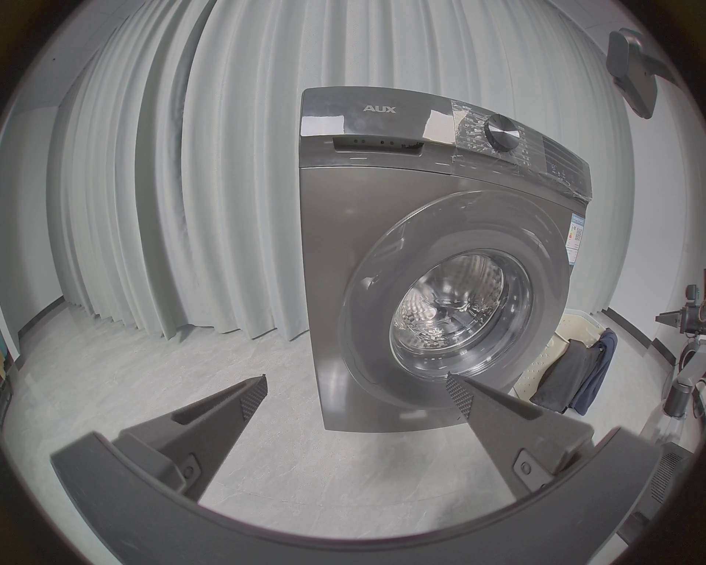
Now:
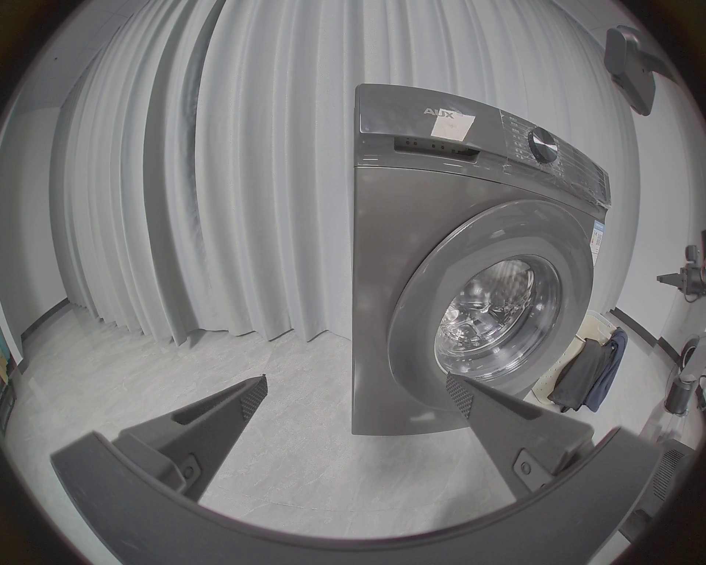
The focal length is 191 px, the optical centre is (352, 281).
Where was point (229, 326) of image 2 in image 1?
[215, 323]
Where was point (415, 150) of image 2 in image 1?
[357, 148]
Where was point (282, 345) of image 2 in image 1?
[265, 342]
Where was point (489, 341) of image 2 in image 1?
[456, 342]
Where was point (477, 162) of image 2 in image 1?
[422, 154]
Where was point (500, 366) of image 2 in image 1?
[465, 368]
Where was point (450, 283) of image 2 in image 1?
[401, 278]
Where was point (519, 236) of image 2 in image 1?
[474, 230]
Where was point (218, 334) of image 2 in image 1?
[205, 330]
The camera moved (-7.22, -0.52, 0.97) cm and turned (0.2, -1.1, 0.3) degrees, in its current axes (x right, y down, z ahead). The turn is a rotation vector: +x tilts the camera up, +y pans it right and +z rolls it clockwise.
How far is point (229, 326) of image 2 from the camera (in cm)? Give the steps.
In image 1: (215, 323)
Lens distortion: too large to triangulate
Estimated depth ≈ 90.0 cm
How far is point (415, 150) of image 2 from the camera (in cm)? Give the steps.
In image 1: (357, 148)
Lens distortion: too large to triangulate
Estimated depth ≈ 21.3 cm
